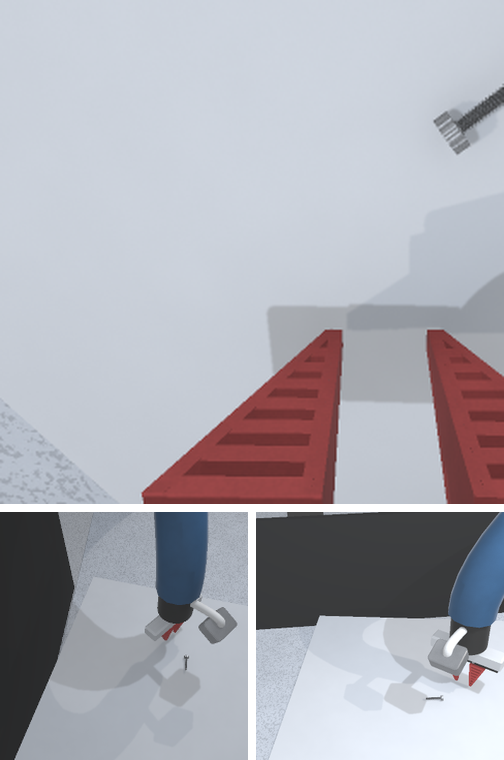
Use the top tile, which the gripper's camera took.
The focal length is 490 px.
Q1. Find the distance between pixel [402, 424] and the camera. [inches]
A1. 5.9

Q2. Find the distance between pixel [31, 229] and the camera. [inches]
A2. 5.9

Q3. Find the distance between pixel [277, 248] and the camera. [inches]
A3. 5.3

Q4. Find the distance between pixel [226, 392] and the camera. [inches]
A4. 6.3

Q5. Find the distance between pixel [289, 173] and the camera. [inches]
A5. 4.9

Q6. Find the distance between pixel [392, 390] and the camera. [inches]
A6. 5.7

